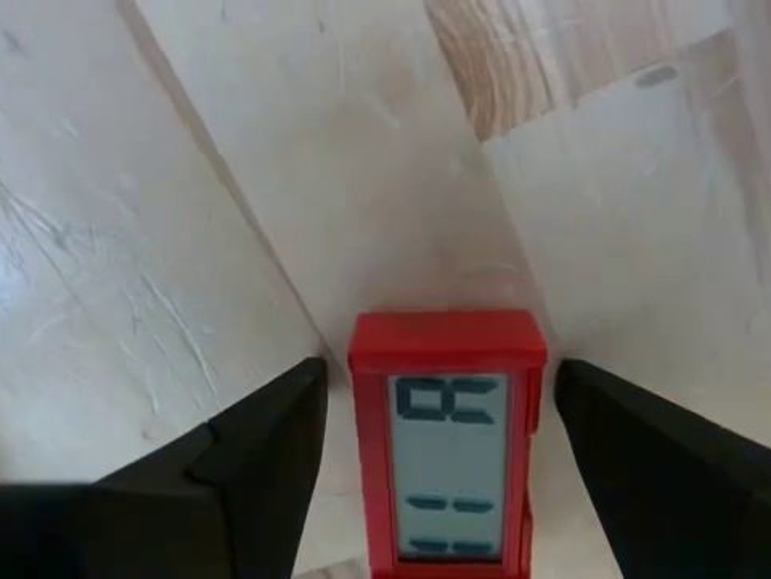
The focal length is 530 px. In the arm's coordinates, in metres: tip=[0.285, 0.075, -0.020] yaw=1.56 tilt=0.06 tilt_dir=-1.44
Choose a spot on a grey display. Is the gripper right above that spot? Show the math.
Grey display: at (448, 407)
Spot straight below the gripper: (447, 381)
Gap right in the image ~ 0.000 m
Gap up in the image ~ 0.005 m, after correcting for the viewing angle (in raw pixels, the point is below the landing spot)
Image right, in the arm's axes = (cos(yaw), sin(yaw)) = (cos(1.56), sin(1.56)) = (0.011, 1.000)
Image up, in the arm's axes = (-sin(yaw), cos(yaw)) = (-1.000, 0.011)
Move = gap right * image right + gap up * image up = 0.000 * (0.011, 1.000) + 0.005 * (-1.000, 0.011) = (-0.005, 0.000) m
Target = tip + move = (0.285, 0.075) + (-0.005, 0.000) = (0.280, 0.075) m
Distance to move = sqrt((-0.005)**2 + 0.000**2) = 0.005 m
Lined up (within 0.02 m)? 0.005 < 0.02, so yes
